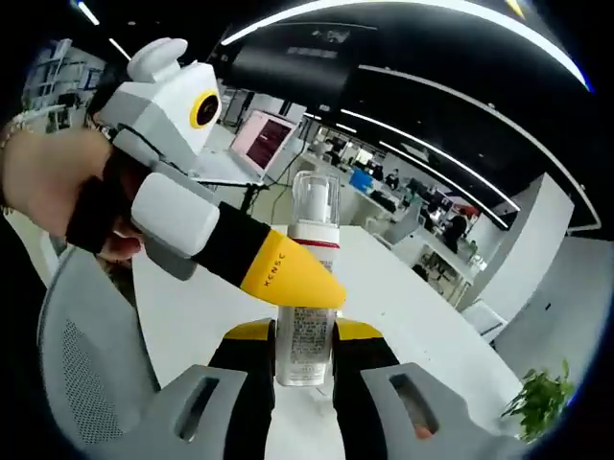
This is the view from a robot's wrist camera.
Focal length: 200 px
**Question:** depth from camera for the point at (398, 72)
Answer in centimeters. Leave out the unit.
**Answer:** 203.6

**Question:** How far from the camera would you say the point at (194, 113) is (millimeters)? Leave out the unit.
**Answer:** 92

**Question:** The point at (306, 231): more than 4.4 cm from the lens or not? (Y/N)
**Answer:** Y

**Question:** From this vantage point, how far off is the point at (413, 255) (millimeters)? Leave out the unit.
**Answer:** 2179

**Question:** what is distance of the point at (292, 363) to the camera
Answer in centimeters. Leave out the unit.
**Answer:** 8.9

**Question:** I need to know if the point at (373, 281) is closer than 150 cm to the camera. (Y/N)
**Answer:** Y

